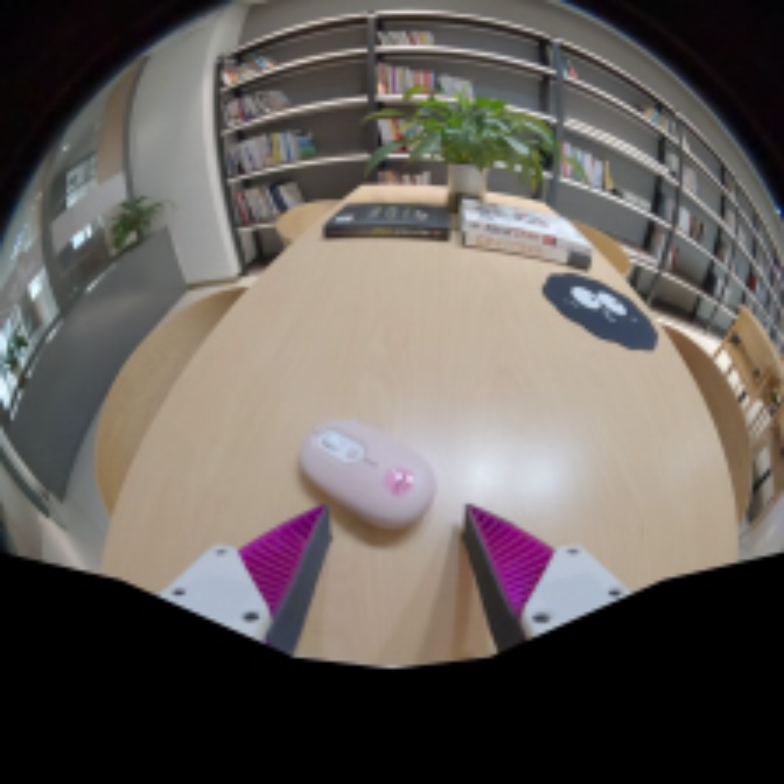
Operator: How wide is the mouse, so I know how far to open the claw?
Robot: 54 millimeters.
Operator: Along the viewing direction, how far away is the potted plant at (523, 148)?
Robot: 419 millimeters.
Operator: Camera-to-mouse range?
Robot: 185 millimeters.
